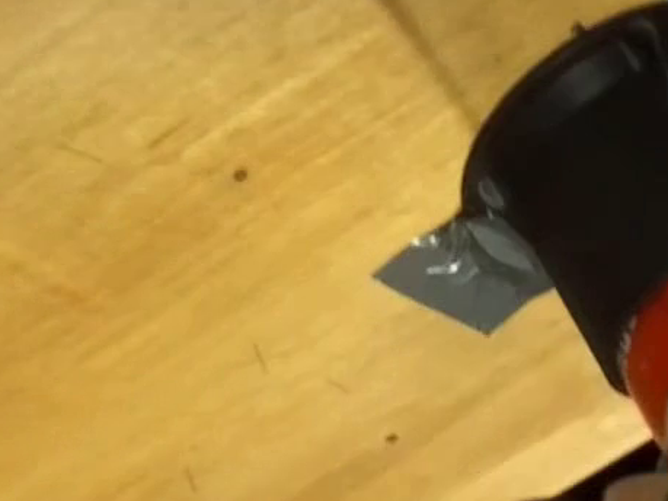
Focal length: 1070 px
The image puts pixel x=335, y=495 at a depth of 43.7 cm.
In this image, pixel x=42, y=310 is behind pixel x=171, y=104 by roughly 4.2 cm.
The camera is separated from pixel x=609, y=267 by 25.9 cm.
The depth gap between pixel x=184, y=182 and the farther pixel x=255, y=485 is 13.5 cm.
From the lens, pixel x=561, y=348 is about 40.6 cm away.
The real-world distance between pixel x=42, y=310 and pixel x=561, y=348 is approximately 19.8 cm.
